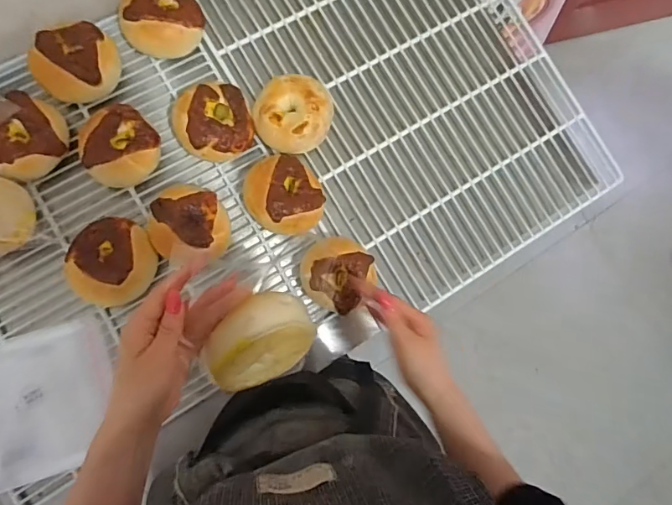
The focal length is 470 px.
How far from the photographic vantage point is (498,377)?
4.613 ft

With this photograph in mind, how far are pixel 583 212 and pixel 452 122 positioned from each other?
0.995m

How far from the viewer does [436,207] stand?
2.340 feet

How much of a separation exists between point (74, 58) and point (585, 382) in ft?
4.985

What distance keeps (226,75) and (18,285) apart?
40.0cm

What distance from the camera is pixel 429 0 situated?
0.752 m

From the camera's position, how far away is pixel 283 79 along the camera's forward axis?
25.98 inches

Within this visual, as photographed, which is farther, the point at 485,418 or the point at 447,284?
the point at 485,418

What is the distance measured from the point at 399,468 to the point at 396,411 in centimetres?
19.3

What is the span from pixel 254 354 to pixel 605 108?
195.7 cm

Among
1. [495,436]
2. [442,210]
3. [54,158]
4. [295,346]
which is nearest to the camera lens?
[295,346]

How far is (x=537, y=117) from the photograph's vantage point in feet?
2.491

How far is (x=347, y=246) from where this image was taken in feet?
2.183

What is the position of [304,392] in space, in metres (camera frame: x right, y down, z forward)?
(-0.037, 0.166, 0.559)

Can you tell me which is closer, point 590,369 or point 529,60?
point 529,60

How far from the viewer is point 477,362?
143.1cm

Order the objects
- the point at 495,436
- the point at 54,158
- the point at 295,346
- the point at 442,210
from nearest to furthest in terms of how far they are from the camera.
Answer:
1. the point at 295,346
2. the point at 54,158
3. the point at 442,210
4. the point at 495,436

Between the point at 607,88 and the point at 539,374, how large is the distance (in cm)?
117.8

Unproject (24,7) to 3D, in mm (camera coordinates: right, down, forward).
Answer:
(-394, -309, 596)

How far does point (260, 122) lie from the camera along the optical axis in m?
0.651

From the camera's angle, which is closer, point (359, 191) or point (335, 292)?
point (335, 292)

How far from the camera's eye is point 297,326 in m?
0.435

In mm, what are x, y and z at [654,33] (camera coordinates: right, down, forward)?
(1151, -788, 1700)
